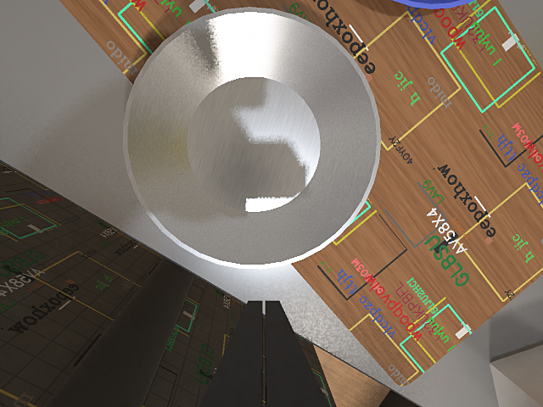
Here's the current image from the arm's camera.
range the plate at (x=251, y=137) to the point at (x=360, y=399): 1391 millimetres.
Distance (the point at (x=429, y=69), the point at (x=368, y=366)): 239 millimetres.
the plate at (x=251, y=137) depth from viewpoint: 242 millimetres.
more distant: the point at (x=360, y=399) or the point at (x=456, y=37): The point at (x=360, y=399).
